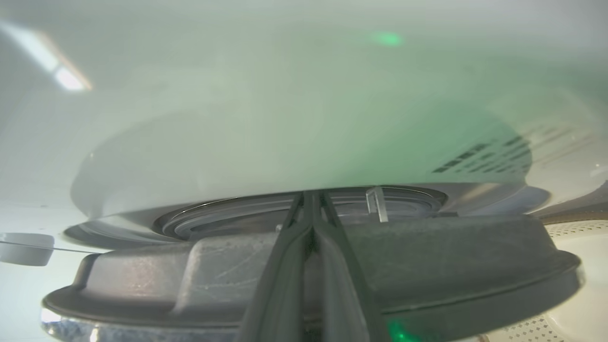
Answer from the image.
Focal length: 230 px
Give me the range from the camera to the spot at (558, 320). Report lengths in cm. Use a full sentence.
The depth at the spot at (558, 320) is 34.0 cm.

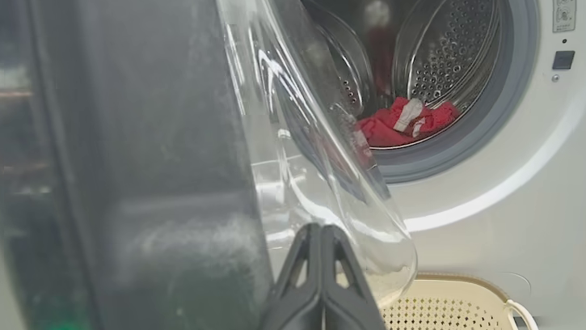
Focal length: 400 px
Give me the range from the camera to the spot at (465, 135). Report lengths in cm. Use a full sentence.
The depth at the spot at (465, 135) is 48.3 cm.

